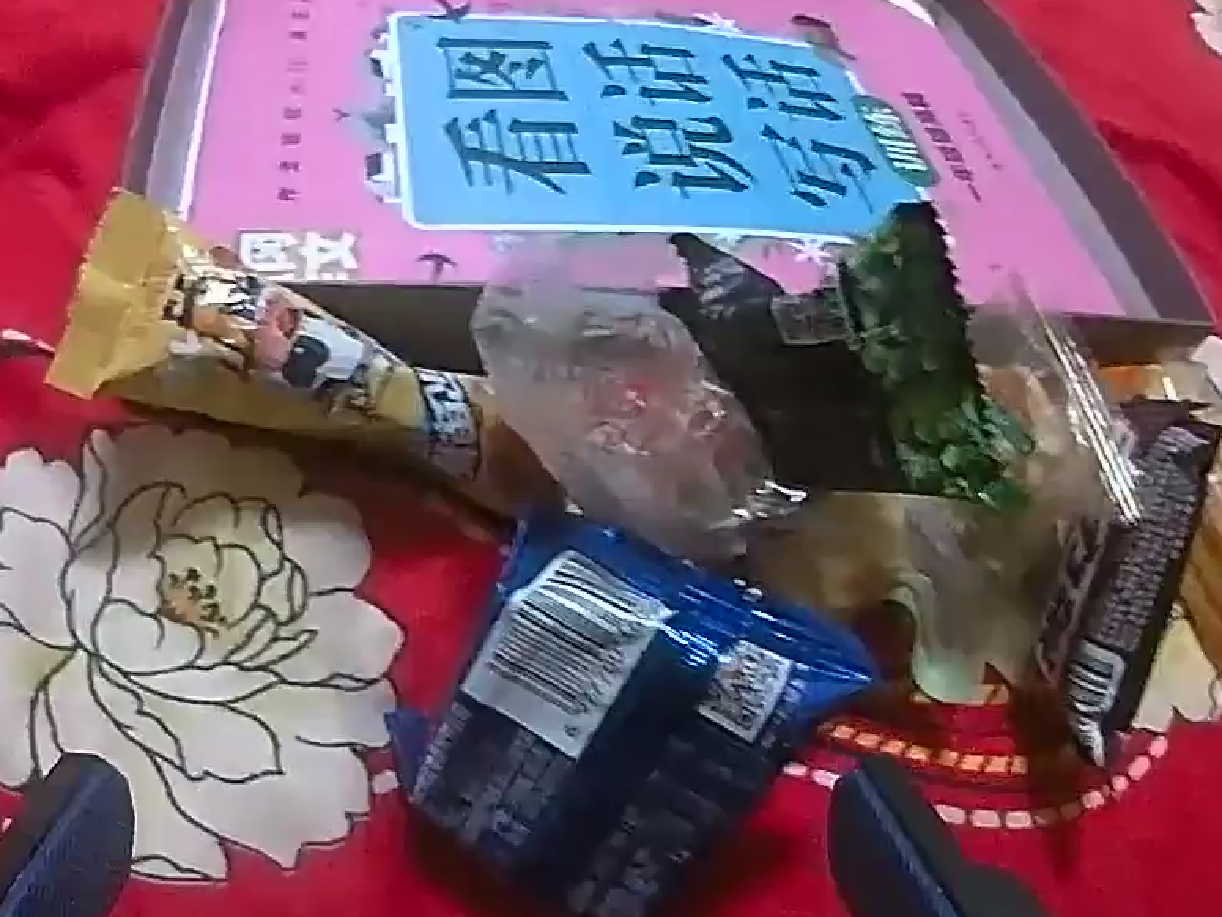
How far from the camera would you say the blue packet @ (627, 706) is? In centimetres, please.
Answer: around 14.7 centimetres
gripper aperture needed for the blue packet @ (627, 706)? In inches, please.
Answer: around 2.1 inches
